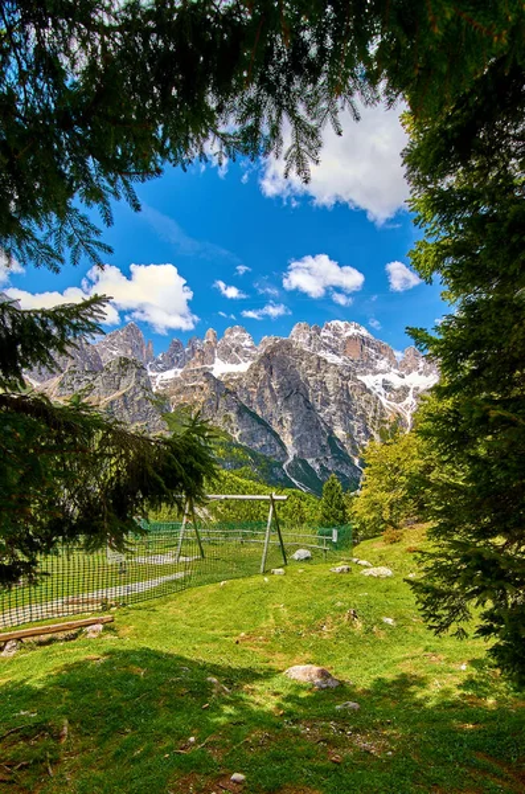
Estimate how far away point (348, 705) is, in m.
5.53
